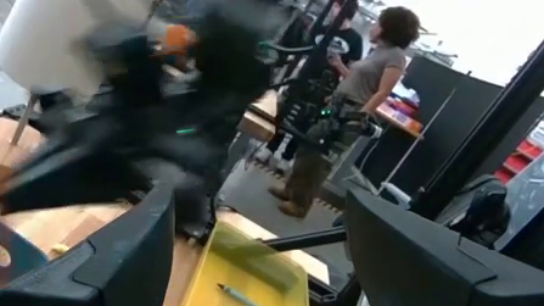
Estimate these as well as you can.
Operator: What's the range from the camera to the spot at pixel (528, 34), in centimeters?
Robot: 401.7 centimeters.
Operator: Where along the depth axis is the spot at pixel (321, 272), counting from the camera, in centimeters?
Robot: 84.2 centimeters.
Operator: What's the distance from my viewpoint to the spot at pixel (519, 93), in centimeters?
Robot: 63.2 centimeters.
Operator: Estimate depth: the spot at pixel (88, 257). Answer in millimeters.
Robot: 65 millimeters.
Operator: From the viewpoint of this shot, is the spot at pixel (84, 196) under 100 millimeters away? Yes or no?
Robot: No.
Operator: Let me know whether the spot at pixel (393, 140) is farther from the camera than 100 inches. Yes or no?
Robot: Yes.
